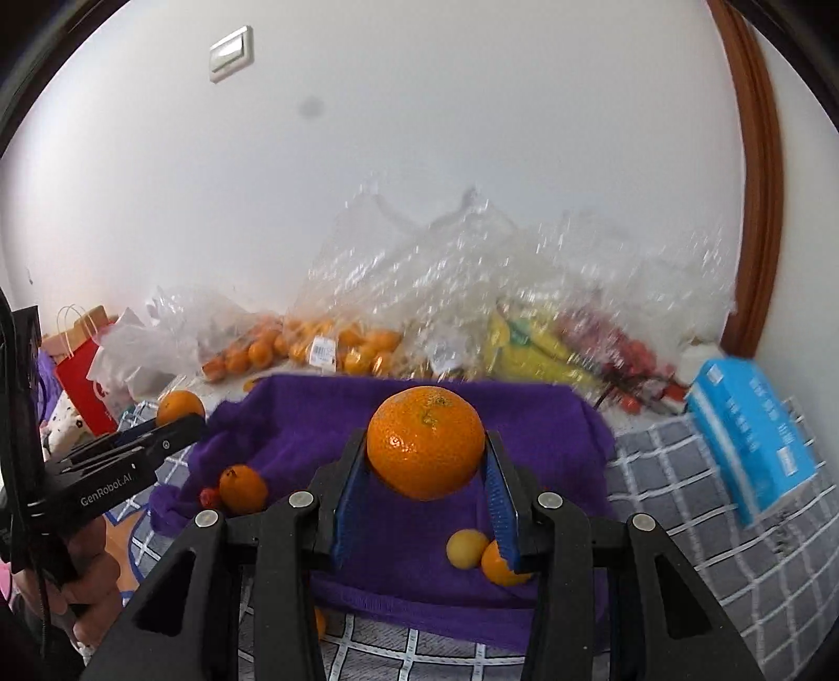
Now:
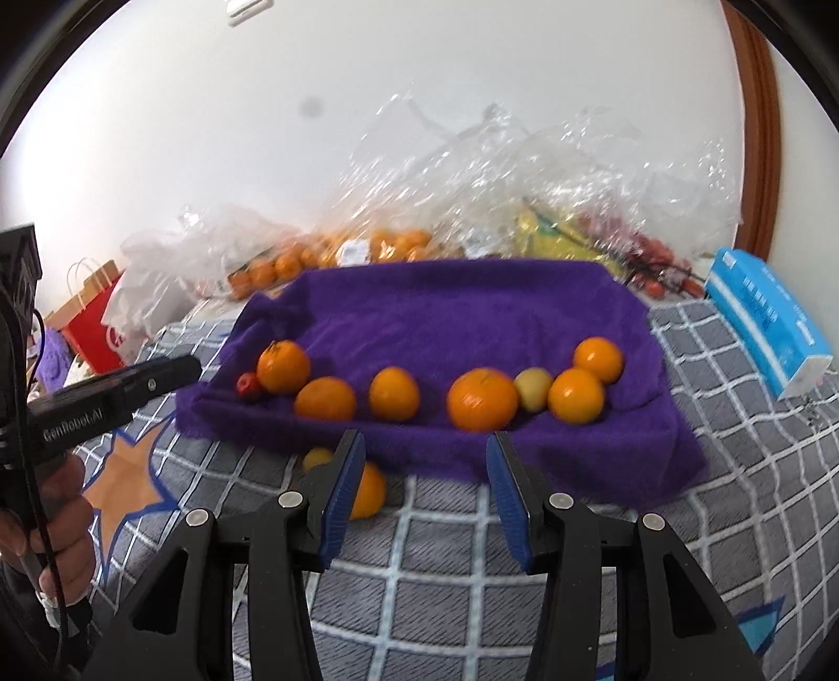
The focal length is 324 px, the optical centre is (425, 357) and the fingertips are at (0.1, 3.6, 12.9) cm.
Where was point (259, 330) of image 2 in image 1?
[223, 442]
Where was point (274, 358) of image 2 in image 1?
[233, 483]
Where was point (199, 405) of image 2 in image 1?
[168, 515]
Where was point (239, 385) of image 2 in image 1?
[201, 499]
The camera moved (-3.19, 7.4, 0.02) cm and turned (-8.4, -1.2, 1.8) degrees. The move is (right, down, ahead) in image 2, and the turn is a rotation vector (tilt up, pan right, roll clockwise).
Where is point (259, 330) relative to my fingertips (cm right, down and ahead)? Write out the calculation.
Same point in image 1: (223, 442)
Lens distortion: too large to triangulate
Depth ≈ 27.9 cm
Right of the camera ≈ -15.8 cm
Down from the camera ≈ -2.5 cm
From the fingertips = (right, down, depth) − fingertips = (-15.8, -2.5, 27.9) − (0.1, 3.6, 12.9) = (-15.9, -6.1, 15.0) cm
Between the fingers? no
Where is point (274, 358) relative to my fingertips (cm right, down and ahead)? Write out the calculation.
Same point in image 1: (233, 483)
Lens distortion: too large to triangulate
Depth ≈ 23.0 cm
Right of the camera ≈ -11.6 cm
Down from the camera ≈ 0.1 cm
From the fingertips = (right, down, depth) − fingertips = (-11.6, 0.1, 23.0) − (0.1, 3.6, 12.9) = (-11.7, -3.5, 10.1) cm
Between the fingers? no
